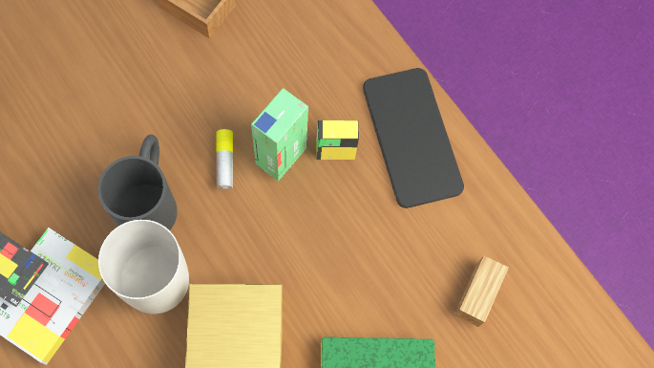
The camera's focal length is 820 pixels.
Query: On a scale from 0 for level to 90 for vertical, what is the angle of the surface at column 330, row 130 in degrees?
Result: About 0 degrees
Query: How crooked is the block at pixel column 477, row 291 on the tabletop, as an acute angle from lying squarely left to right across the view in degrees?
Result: About 64 degrees
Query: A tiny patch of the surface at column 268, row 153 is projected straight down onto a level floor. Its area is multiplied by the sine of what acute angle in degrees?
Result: About 0 degrees
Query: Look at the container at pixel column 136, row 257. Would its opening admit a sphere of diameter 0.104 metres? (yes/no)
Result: No
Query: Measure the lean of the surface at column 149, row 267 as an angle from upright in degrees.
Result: About 90 degrees
